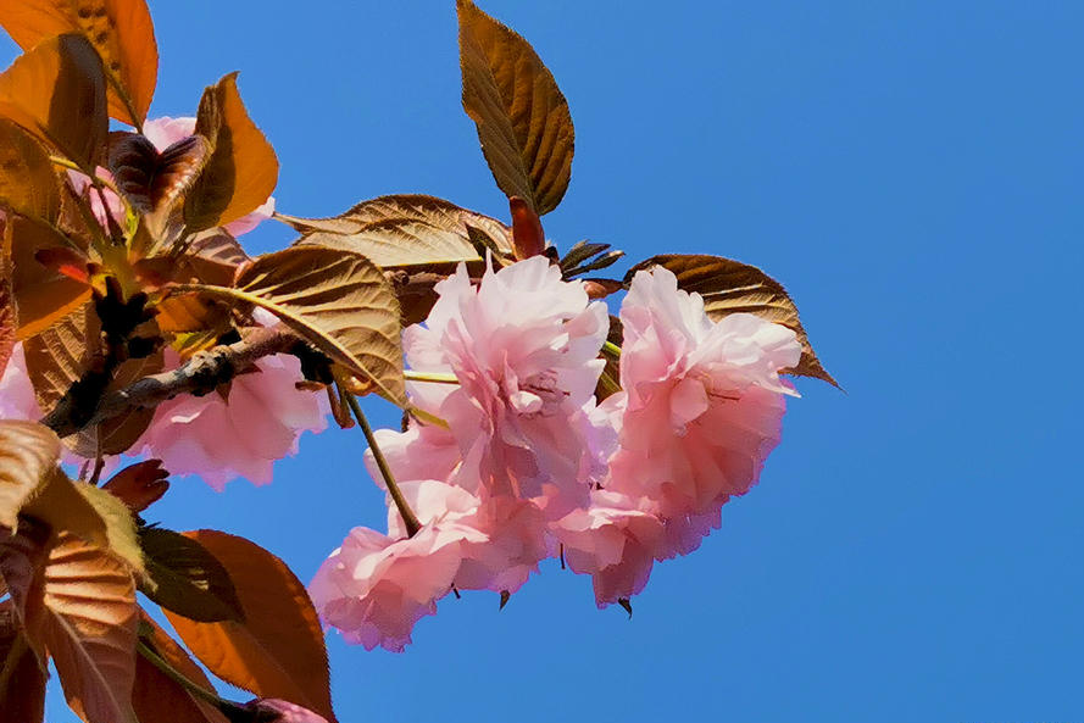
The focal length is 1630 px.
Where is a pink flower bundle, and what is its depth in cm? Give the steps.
Pixel: (560, 445)
Edge pixels: (309, 588), (777, 324)
Size in the image = √((777 - 309)² + (588 - 324)²) = 537 px
True size ≈ 13.4 cm
Depth = focal length × true size / size in the image = 1630 × 13.4 / 537 = 40.7 cm
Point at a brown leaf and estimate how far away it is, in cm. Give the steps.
Pixel: (328, 307)
Edge pixels: (251, 262), (401, 352)
Size in the image = √((401 - 251)² + (352 - 262)²) = 175 px
True size ≈ 3.8 cm
Depth = focal length × true size / size in the image = 1630 × 3.8 / 175 = 35.4 cm
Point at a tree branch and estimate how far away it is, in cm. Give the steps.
Pixel: (176, 378)
Edge pixels: (49, 426), (296, 337)
Size in the image = √((296 - 49)² + (426 - 337)²) = 263 px
True size ≈ 5.7 cm
Depth = focal length × true size / size in the image = 1630 × 5.7 / 263 = 35.3 cm
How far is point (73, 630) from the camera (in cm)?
32.4
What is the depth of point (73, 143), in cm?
37.4
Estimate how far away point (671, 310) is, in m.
0.407
